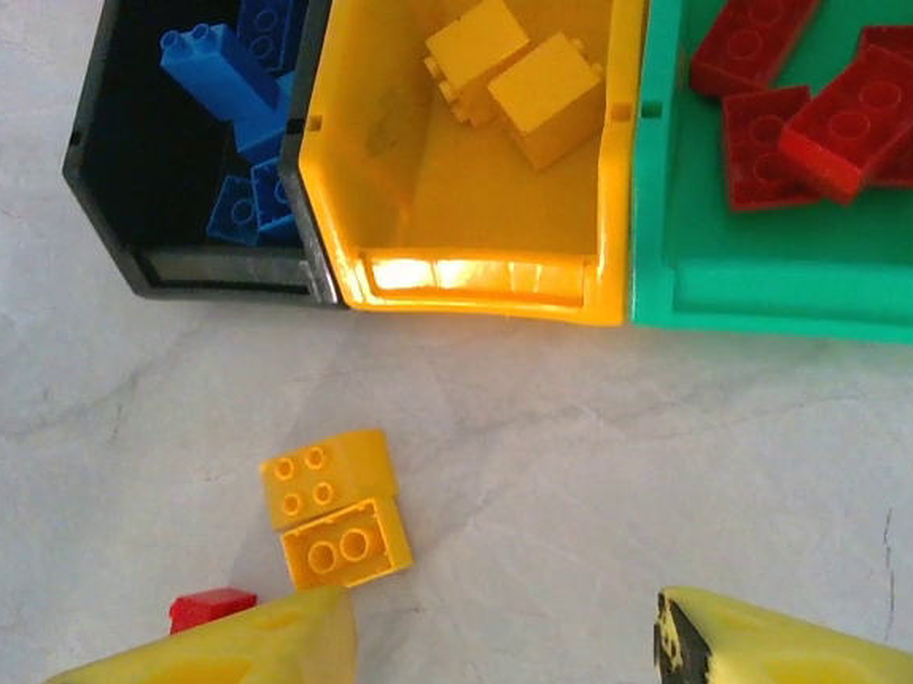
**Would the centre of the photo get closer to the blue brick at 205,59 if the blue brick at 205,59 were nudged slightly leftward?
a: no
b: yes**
a: no

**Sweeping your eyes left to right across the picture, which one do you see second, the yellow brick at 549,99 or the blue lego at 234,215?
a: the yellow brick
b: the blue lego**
a: the yellow brick

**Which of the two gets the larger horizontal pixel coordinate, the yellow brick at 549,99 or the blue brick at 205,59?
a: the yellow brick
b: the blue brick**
a: the yellow brick

